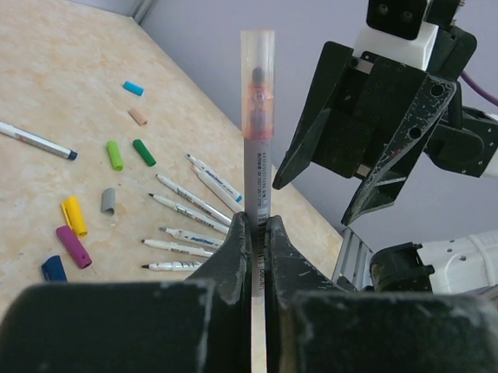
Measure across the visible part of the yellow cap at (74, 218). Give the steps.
Actual size ≈ 3.9 cm
Endpoints: (68, 199), (80, 237)
Apparent size = √((80 - 68)² + (237 - 199)²) = 40 px
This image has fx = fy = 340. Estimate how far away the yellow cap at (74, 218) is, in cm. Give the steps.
Depth = focal length × actual size / apparent size = 340 × 3.9 / 40 = 33.1 cm
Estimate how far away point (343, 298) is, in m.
0.034
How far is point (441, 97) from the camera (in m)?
0.231
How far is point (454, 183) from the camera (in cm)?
69.9
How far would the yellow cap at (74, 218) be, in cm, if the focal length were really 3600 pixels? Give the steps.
Depth = focal length × actual size / apparent size = 3600 × 3.9 / 40 = 351.0 cm
